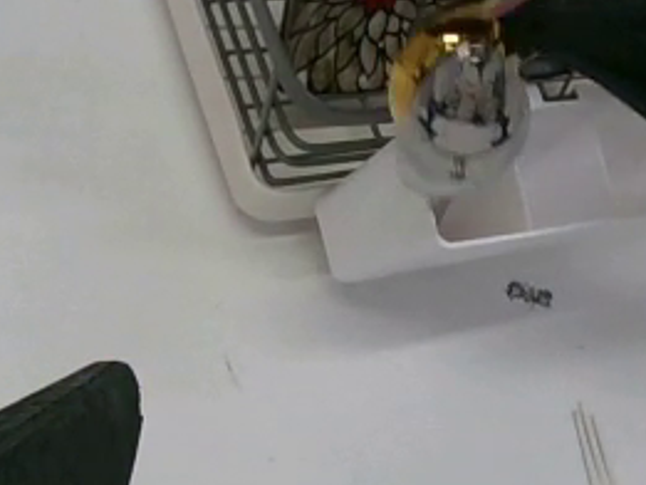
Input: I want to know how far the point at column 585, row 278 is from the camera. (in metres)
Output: 0.545 m
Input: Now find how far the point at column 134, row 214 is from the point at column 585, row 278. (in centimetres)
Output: 25.1 cm
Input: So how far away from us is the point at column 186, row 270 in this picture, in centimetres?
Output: 46.7 cm
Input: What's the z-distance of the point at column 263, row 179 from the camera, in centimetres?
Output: 44.3 cm
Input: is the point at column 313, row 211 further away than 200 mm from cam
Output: Yes
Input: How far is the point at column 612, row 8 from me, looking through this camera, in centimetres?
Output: 27.3 cm
